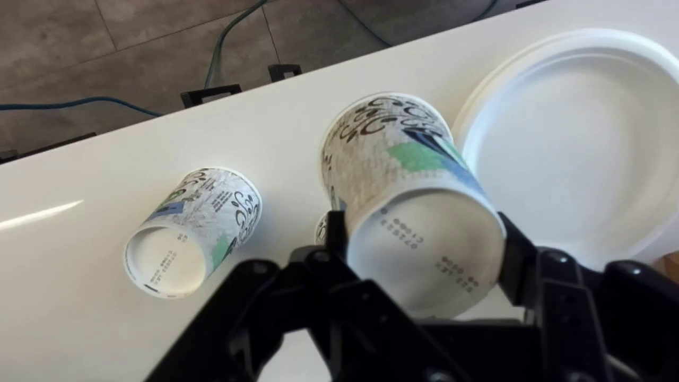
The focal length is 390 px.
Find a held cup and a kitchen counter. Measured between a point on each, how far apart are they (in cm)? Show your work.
Held cup: at (424, 266), depth ≈ 14.9 cm
Kitchen counter: at (69, 281), depth ≈ 41.8 cm
Offset across the image ≈ 33.1 cm
Depth offset = 41.8 - 14.9 = 26.9 cm
Total distance = sqrt(offset across the image^2 + depth offset^2) = sqrt(33.1^2 + 26.9^2) = 42.7 cm
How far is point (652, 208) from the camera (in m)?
0.366
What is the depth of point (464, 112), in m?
0.336
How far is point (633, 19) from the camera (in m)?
0.321
